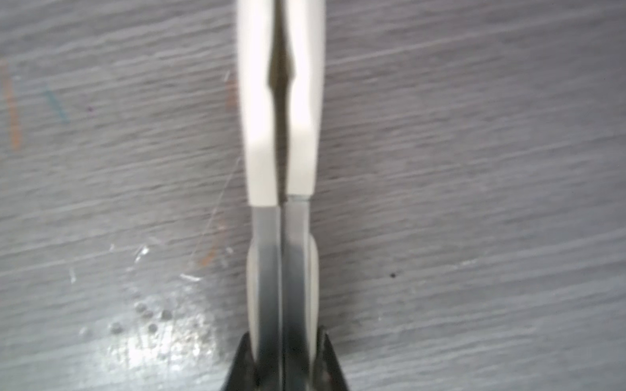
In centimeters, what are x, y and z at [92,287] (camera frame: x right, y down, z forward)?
(-7.7, 3.0, 8.5)

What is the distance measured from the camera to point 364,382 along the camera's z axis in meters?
0.105

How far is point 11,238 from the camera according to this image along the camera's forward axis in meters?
0.079

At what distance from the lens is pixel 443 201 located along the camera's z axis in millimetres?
99

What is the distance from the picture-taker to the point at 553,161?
10.2 centimetres

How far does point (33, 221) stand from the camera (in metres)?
0.079

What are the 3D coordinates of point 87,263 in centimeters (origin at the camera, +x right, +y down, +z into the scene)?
(-7.8, 2.2, 8.4)

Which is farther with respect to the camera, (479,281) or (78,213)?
(479,281)

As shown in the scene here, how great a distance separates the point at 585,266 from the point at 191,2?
161 mm

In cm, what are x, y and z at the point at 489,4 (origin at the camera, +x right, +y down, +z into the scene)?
(5.5, -5.6, 9.1)

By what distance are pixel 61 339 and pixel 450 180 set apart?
148 mm

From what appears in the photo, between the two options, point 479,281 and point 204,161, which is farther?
point 479,281

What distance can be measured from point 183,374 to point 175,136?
0.082 m

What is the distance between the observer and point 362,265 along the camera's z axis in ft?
0.321

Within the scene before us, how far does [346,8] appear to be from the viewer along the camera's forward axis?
0.278ft

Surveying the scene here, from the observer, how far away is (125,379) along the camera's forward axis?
0.301 ft

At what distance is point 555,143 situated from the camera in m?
0.101

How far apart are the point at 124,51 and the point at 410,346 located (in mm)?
137

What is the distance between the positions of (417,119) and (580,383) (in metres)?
0.118

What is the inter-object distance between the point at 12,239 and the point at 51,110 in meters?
0.044
